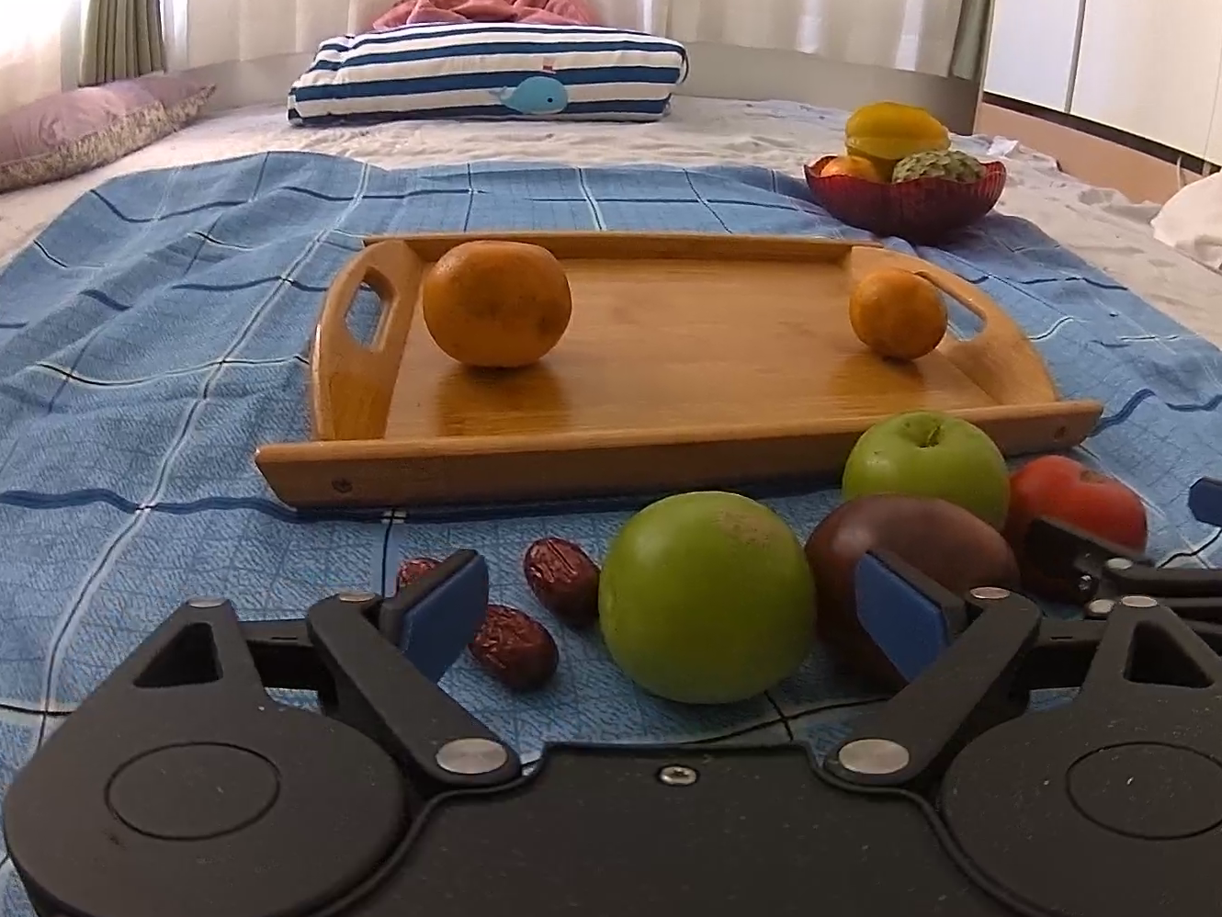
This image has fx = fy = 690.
Find the red bowl. Give the pixel, then the depth in millimeters.
Answer:
<905, 204>, 613 millimetres
Give a pixel on the striped pillow, and its distance along the optical axis in millimeters.
Answer:
<485, 74>, 1038 millimetres
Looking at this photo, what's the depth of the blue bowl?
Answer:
no blue bowl visible
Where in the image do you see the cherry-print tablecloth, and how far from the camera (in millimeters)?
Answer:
can't see any cherry-print tablecloth
Locate the wooden tray and estimate the distance from the camera (millimeters).
Answer:
<681, 457>, 247 millimetres
Not the length, the width: how wide is the smaller orange?
Answer:
53 millimetres
